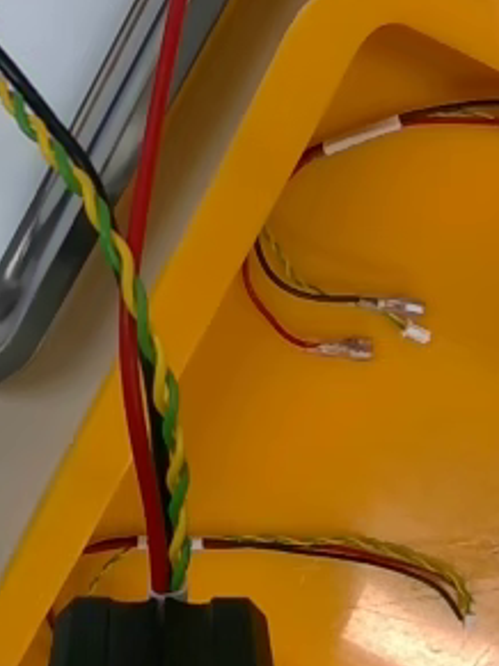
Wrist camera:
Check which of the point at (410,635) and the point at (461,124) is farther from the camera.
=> point at (410,635)
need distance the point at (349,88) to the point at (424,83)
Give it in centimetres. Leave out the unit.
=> 2.2
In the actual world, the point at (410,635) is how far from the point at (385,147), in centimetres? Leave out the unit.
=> 18.5
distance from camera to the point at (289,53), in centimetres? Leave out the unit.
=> 20.1
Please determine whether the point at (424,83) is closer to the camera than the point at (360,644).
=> Yes.
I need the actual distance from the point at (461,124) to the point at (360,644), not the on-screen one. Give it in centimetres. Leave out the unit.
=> 19.8
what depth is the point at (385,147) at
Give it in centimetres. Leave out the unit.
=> 27.6
